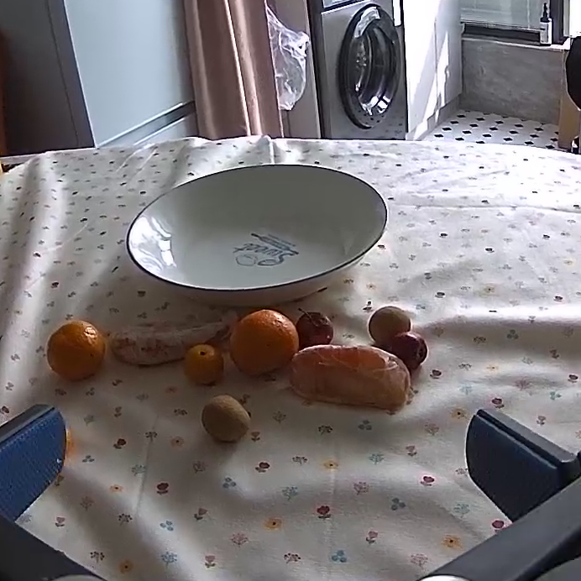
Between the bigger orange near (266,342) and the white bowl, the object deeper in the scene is the white bowl.
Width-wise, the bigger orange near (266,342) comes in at 42 mm.
